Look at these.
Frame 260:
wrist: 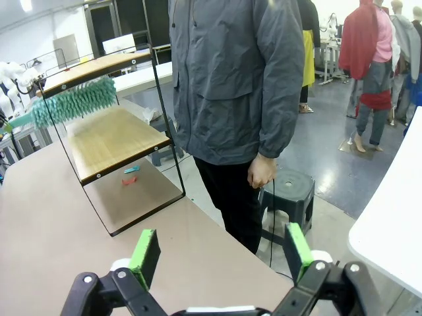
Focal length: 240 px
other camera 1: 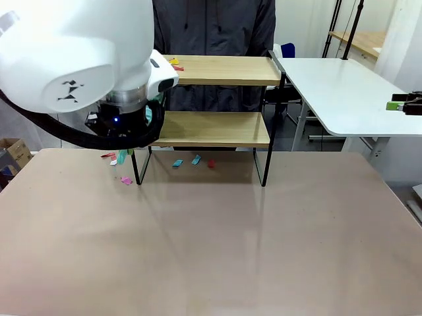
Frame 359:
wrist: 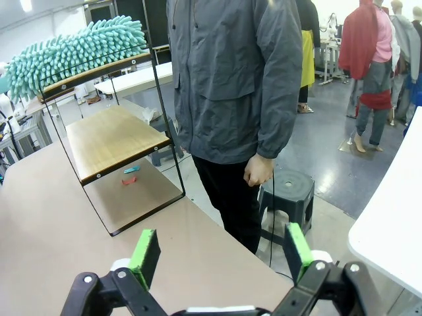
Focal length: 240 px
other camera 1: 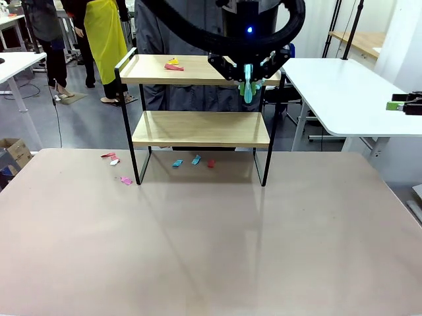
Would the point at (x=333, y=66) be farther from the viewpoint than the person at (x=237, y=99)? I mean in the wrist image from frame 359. yes
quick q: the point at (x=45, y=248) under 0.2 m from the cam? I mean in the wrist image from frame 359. no
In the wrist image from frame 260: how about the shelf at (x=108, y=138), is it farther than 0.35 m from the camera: yes
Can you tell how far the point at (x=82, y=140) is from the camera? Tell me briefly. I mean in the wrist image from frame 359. 0.56 m from the camera.
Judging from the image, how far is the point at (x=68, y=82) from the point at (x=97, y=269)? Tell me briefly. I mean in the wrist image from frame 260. Best guess: 0.36 m.
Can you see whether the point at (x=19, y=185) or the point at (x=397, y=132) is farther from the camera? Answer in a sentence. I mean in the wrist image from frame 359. My answer is the point at (x=397, y=132).
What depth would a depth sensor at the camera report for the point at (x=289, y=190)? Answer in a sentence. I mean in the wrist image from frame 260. It's about 1.23 m away.
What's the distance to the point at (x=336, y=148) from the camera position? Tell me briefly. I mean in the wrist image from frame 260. Around 2.14 m.
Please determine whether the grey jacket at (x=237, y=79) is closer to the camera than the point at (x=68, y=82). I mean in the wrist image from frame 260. no
